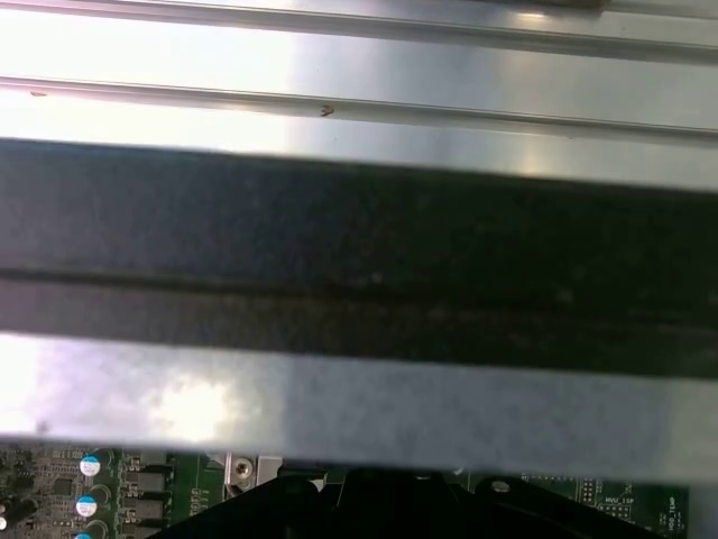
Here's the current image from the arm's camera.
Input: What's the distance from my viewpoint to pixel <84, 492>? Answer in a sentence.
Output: Measured from the camera, pixel <84, 492> is 17.2 cm away.
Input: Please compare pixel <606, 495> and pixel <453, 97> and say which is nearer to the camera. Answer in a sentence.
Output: In the comparison between pixel <606, 495> and pixel <453, 97>, the closer to the camera is pixel <606, 495>.
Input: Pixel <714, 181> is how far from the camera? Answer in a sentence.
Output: In camera coordinates, pixel <714, 181> has a depth of 20.5 cm.
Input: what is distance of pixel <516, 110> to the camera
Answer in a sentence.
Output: Measured from the camera, pixel <516, 110> is 20.4 cm away.
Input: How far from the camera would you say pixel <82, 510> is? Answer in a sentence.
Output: In this image, the depth of pixel <82, 510> is roughly 16.5 cm.
